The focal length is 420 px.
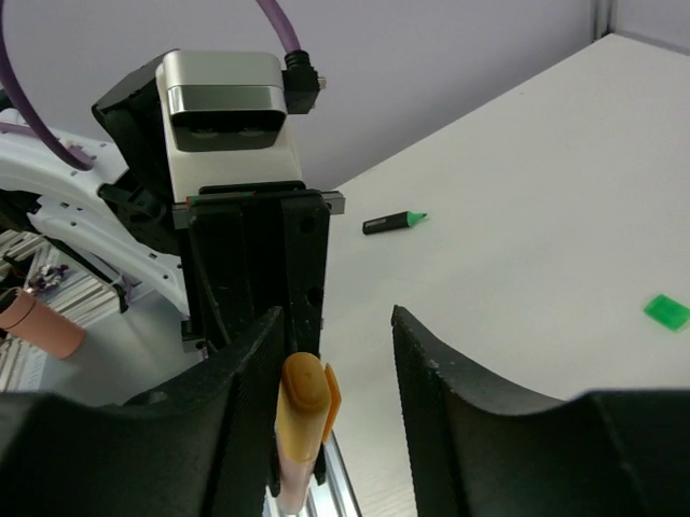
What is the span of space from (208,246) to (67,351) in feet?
2.351

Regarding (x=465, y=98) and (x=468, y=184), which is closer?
(x=468, y=184)

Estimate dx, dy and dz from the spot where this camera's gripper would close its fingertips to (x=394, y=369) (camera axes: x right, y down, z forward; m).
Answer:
(0.061, 0.106, 0.337)

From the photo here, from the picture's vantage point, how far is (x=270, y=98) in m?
0.149

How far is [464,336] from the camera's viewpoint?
1.572ft

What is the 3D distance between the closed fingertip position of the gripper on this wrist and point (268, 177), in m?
0.079

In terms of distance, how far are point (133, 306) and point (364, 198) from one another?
456 mm

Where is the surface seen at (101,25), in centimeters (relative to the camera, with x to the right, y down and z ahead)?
(-31.7, -30.9, 54.8)

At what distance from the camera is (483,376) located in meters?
0.088

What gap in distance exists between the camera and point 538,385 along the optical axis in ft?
1.366

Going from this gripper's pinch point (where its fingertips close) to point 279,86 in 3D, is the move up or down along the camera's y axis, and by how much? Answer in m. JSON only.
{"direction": "up", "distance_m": 0.083}

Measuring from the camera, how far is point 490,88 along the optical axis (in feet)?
2.602

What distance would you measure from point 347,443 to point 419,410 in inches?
15.15

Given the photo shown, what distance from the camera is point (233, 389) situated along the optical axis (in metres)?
0.082

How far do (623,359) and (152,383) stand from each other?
1.959 ft

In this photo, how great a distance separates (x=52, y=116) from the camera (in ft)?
1.957

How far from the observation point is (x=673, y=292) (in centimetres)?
42.2

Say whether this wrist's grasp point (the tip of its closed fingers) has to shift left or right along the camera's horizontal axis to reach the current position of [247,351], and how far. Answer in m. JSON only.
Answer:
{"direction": "left", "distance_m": 0.021}

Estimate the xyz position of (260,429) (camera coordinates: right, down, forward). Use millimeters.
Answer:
(-21, 43, 106)

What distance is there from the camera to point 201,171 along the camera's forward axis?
0.181 meters

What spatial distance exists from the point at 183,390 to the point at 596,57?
2.813 ft

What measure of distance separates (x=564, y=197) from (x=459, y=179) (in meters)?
0.152

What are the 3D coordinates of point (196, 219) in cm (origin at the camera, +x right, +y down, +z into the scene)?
(-5.8, -1.6, 16.8)

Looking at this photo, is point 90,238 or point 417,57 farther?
point 417,57

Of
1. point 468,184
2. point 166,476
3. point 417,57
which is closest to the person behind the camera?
point 166,476

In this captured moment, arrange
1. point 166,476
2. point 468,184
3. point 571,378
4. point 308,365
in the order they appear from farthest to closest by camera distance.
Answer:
1. point 468,184
2. point 571,378
3. point 308,365
4. point 166,476

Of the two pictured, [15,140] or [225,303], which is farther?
[15,140]
